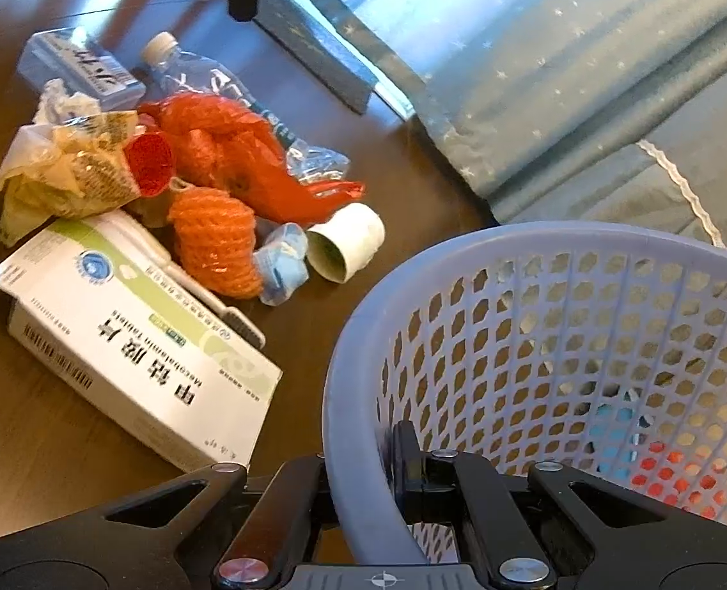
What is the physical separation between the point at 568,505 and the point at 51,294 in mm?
215

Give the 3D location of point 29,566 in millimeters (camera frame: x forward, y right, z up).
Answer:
(45, -47, -37)

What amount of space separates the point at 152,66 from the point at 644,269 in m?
0.456

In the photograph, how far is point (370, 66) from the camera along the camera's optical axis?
959mm

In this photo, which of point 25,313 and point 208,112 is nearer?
point 25,313

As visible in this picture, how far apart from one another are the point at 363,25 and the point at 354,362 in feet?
3.191

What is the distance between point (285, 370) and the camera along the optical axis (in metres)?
0.309

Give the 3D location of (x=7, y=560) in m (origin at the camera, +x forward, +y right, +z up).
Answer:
(0.045, -0.052, -0.037)

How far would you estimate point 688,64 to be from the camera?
672mm

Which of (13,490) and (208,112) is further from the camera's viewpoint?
(208,112)

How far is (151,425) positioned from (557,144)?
91.2cm

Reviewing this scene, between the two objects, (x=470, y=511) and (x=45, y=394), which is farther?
(x=45, y=394)

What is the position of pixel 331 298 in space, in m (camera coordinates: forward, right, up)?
(0.406, -0.028, -0.003)

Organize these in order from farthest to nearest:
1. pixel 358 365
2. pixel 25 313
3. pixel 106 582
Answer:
pixel 25 313, pixel 358 365, pixel 106 582

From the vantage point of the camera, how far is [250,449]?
0.214 meters

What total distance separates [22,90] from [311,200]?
0.251m

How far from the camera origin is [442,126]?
0.939 m

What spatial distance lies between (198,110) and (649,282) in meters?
0.305

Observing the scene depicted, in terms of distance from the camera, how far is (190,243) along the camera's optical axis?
0.919 feet

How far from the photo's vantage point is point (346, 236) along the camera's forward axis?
425mm

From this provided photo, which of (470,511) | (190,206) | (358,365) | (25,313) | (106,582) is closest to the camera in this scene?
(106,582)

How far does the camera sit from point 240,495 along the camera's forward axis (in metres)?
0.081

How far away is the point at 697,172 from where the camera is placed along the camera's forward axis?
0.623m
